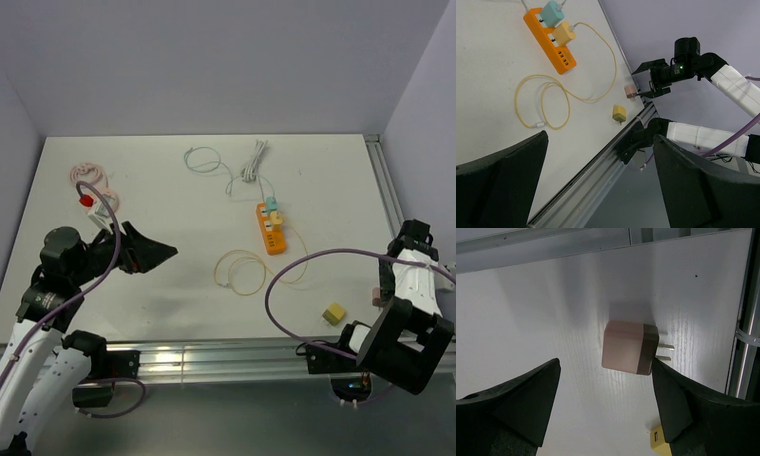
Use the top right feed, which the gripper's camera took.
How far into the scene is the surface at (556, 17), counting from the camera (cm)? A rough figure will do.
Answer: 42 centimeters
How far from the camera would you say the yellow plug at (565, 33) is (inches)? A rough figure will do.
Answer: 17 inches
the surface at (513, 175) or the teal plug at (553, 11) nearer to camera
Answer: the surface at (513, 175)
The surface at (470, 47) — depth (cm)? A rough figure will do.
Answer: 33 centimeters
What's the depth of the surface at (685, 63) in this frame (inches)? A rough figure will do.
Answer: 21 inches
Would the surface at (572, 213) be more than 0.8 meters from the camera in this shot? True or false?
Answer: false
